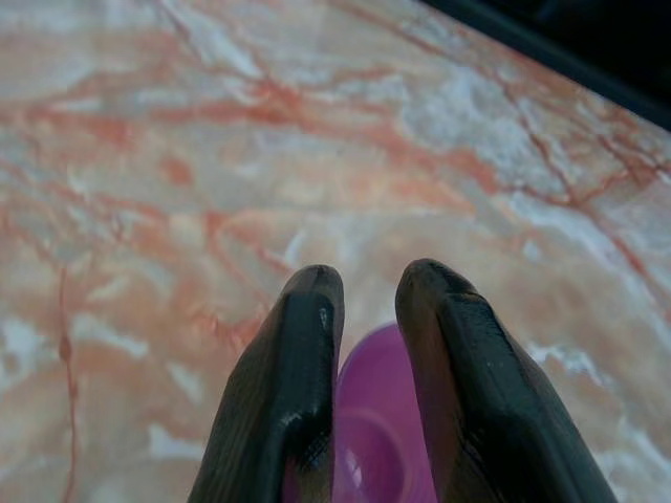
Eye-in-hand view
### Camera-to-pixel (x=138, y=135) range in centimetres? Round it.
29 cm

### Pixel (x=256, y=343) and pixel (x=566, y=260): how much farther off is the second one in centimetres? Round it.
29 cm

### Could you tell me how far apart pixel (x=15, y=47) and pixel (x=566, y=260) really are in centimetres? Round it.
46 cm

### What's the depth to pixel (x=15, y=47) in centimetres? Round it.
30 cm

### Could you estimate how far pixel (x=187, y=314) is from the camera in centimetres? Round it.
22 cm

### how far between pixel (x=291, y=378) and pixel (x=187, y=314)
Measure in centimetres. Round it.
18 cm

### Pick the nearer of pixel (x=291, y=378) and pixel (x=601, y=74).
pixel (x=291, y=378)

### Give the 3D distance separating pixel (x=256, y=343) and pixel (x=601, y=74). Measure in centimetres. Round it.
120 cm

